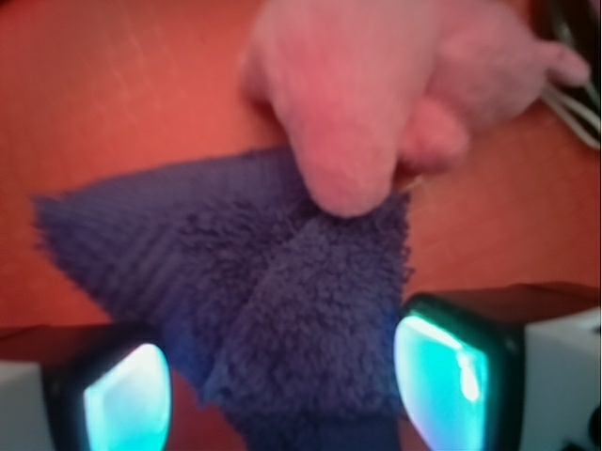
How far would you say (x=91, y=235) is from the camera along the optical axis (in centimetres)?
6.9

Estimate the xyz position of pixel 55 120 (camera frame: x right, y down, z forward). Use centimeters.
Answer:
(-6.9, -3.3, 8.7)

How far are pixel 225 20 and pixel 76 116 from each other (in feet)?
0.17

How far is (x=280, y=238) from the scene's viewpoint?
66 mm

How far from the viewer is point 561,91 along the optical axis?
0.253 feet

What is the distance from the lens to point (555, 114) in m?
0.09

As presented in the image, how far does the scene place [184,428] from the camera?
79mm

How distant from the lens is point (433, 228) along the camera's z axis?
8.1 centimetres

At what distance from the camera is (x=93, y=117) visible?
0.286ft

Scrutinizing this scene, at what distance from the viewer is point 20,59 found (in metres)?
0.09

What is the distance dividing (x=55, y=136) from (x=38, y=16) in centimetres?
4.8

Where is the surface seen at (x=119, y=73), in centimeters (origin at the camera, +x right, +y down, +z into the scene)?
(-4.9, -4.7, 8.9)

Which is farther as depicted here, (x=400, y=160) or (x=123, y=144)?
(x=123, y=144)

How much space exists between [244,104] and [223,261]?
47 millimetres

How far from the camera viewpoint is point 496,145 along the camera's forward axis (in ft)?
0.28

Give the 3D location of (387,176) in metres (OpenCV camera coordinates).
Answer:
(0.019, -0.010, 0.057)

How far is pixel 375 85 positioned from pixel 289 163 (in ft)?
0.09

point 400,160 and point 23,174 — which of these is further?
point 23,174

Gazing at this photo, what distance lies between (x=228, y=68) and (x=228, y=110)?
1.3 cm

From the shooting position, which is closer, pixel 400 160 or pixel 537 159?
pixel 400 160

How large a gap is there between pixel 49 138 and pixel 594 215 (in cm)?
16.2
